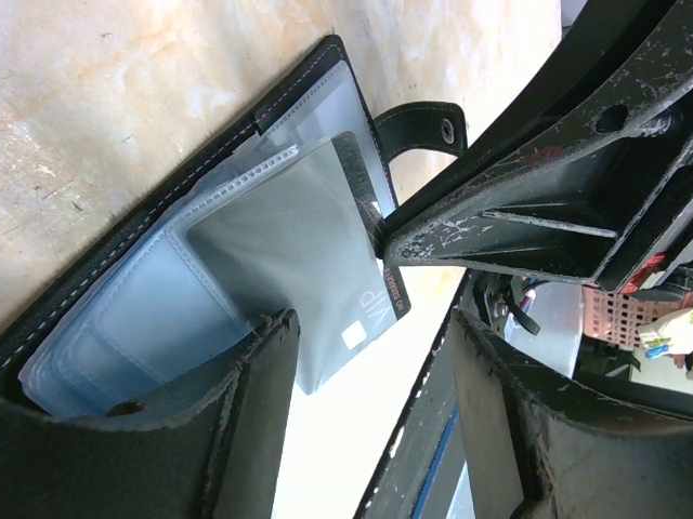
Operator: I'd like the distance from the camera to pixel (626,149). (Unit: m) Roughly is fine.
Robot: Close to 0.14 metres.
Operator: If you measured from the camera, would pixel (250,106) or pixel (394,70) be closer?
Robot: Looks like pixel (250,106).
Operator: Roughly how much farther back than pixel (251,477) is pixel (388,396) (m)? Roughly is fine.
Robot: 0.15 metres.
